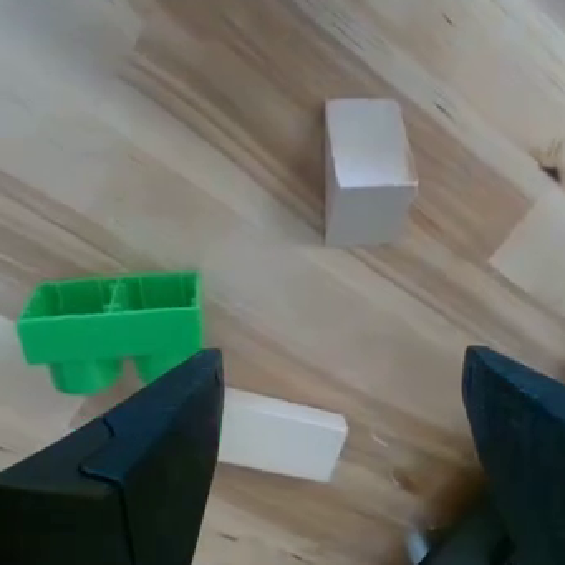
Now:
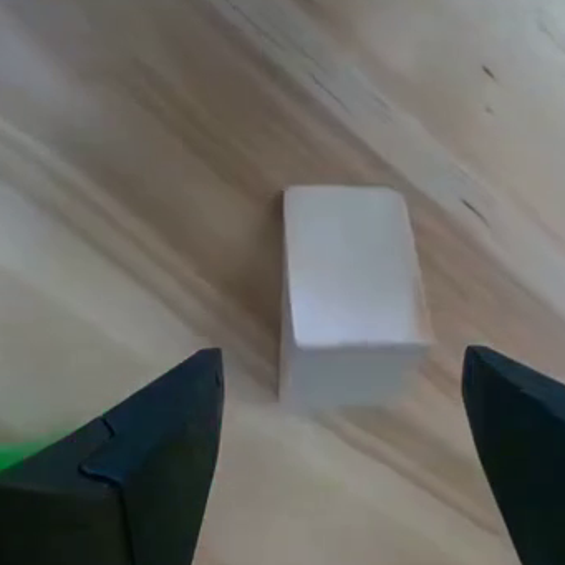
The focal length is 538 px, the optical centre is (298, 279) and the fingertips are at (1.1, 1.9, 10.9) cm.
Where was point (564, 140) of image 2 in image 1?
[499, 61]
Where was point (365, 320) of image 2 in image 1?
[378, 170]
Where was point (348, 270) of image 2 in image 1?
[368, 147]
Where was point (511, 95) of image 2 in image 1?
[463, 33]
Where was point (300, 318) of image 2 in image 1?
[339, 173]
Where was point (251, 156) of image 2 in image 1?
[304, 83]
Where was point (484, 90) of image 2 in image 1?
[446, 31]
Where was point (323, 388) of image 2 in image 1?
[355, 224]
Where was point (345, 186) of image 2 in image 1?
[363, 99]
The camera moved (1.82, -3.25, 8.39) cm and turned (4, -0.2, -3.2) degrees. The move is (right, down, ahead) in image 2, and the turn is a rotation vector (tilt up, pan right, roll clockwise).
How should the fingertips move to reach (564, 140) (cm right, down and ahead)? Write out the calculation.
Same point in image 1: (499, 61)
Lens distortion: small
Corrected for the turn = (499, 61) rotated by (-4, 0.2, 3.2) degrees = (507, 115)
Parallax in x = 507 − 564 = -57 px
Pixels from centre = 507 − 298 = 209 px
Depth = (focal length × move right − pixels from centre × move ahead) ÷ parallax = (538 × 1.82 − 209 × 8.39) ÷ (-57) = (979.16 − 1753.51) ÷ (-57) = -774.35 ÷ (-57) = 13.6 cm
Right of the camera = (x − centre x) × depth ÷ focal length = (564 − 298) × 13.6 ÷ 538 = 6.7 cm
Down from the camera = (y − centre y) × depth ÷ focal length = (140 − 279) × 13.6 ÷ 538 = -3.5 cm
Offset = (right, down, depth) − fingertips = (6.7, -3.5, 13.6) − (1.1, 1.9, 10.9) = (5.6, -5.4, 2.7) cm
Would closing now pinch that exact spot? no
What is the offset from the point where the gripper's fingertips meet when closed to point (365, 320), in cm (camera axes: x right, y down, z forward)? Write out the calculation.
Same point in image 1: (378, 170)
Lens distortion: small
Corrected for the turn = (378, 170) rotated by (-4, 0.2, 3.2) degrees = (384, 213)
Parallax in y = 213 − 320 = -107 px
Pixels from centre = 213 − 279 = -66 px
Depth = (focal length × move down − pixels from centre × move ahead) ÷ parallax = (538 × (-3.25) − (-66) × 8.39) ÷ (-107) = (-1748.5 − (-553.74)) ÷ (-107) = -1194.76 ÷ (-107) = 11.2 cm
Right of the camera = (x − centre x) × depth ÷ focal length = (365 − 298) × 11.2 ÷ 538 = 1.4 cm
Down from the camera = (y − centre y) × depth ÷ focal length = (320 − 279) × 11.2 ÷ 538 = 0.9 cm
Offset = (right, down, depth) − fingertips = (1.4, 0.9, 11.2) − (1.1, 1.9, 10.9) = (0.3, -1.0, 0.3) cm
Would closing now pinch that exact spot? maybe
